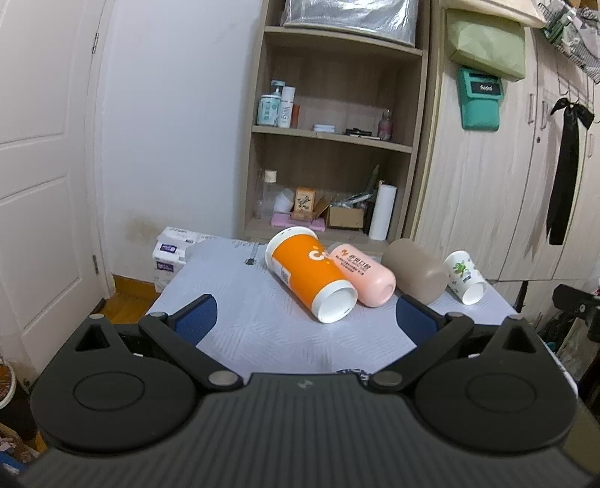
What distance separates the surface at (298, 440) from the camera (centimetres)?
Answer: approx. 4.1 cm
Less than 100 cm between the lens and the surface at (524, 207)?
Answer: yes
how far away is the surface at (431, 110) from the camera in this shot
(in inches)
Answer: approx. 25.5 in
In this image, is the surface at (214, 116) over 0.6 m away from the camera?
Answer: yes
